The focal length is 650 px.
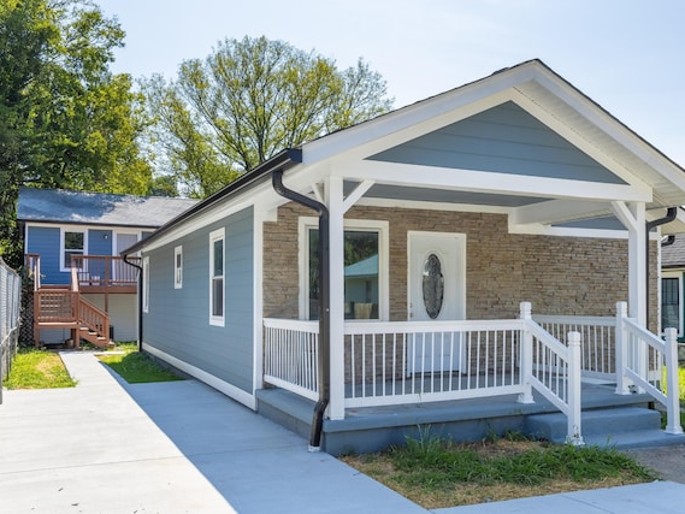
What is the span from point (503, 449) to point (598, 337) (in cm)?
501

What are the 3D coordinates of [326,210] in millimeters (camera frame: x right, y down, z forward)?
(-147, -444, 6174)

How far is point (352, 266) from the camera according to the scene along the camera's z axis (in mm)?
8796

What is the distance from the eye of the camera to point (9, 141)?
25106 millimetres

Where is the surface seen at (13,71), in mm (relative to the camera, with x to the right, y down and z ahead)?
(-13309, -7512, 26779)

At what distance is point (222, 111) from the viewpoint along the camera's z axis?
32.2 m

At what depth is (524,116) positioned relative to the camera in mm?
7163

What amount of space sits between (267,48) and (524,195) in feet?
88.4

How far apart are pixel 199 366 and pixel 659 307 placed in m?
8.14

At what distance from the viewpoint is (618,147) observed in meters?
7.41

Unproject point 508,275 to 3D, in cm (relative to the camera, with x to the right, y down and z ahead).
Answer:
(249, 27, 974)

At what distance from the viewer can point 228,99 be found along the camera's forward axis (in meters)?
32.1

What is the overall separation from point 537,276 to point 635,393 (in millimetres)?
2666

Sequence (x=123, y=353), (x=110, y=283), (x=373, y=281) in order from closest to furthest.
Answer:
(x=373, y=281)
(x=123, y=353)
(x=110, y=283)

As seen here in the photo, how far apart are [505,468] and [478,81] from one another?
3721 millimetres

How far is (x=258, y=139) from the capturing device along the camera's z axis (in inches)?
1273

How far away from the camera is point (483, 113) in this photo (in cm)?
691

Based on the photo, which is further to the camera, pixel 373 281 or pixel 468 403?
pixel 373 281

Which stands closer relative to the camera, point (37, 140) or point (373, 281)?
point (373, 281)

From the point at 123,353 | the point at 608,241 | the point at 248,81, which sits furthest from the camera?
the point at 248,81

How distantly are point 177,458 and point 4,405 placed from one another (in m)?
4.30

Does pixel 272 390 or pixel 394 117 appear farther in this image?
pixel 272 390

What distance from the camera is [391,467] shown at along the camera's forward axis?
5.83m
